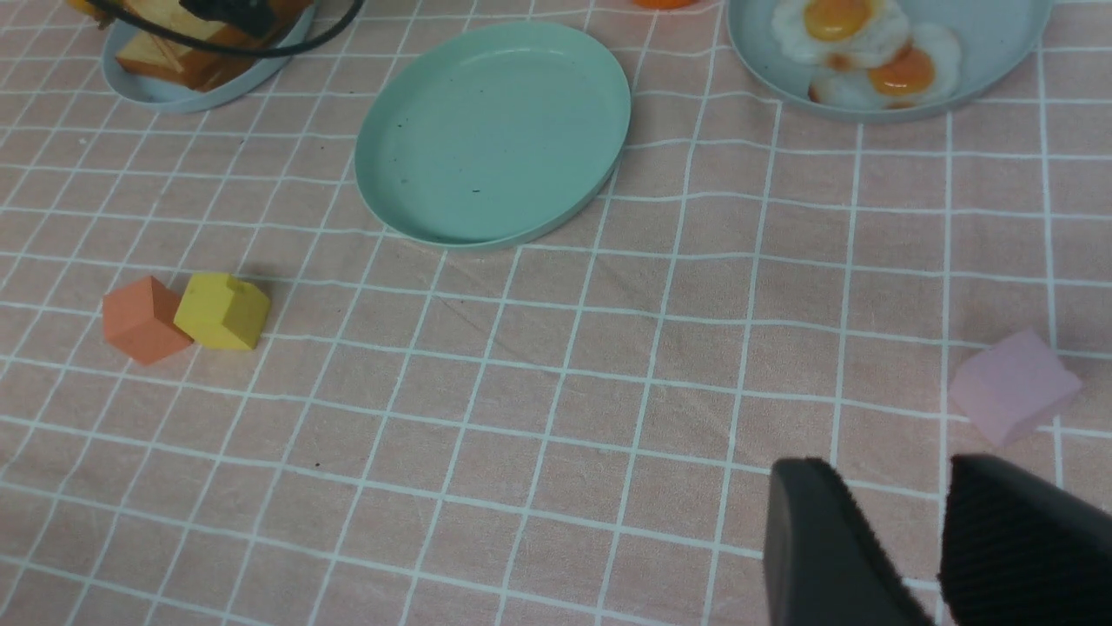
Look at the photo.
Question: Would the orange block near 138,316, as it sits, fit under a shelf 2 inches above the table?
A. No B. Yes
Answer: B.

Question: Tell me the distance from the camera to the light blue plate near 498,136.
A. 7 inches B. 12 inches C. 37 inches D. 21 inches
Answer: D.

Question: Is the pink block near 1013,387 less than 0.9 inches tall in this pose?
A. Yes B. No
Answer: B.

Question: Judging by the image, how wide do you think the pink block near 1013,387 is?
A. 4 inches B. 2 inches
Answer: B.

